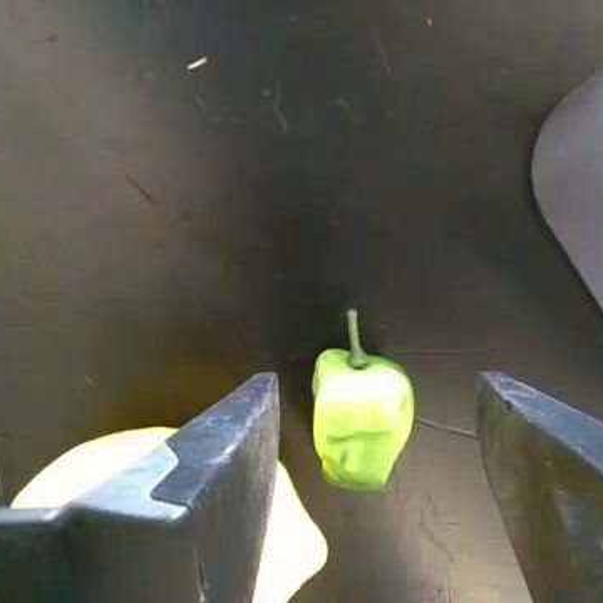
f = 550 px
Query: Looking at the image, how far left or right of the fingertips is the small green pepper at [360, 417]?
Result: Roughly 0.2 inches to the left.
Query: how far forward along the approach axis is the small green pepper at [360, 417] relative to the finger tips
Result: Something like 0.7 inches.
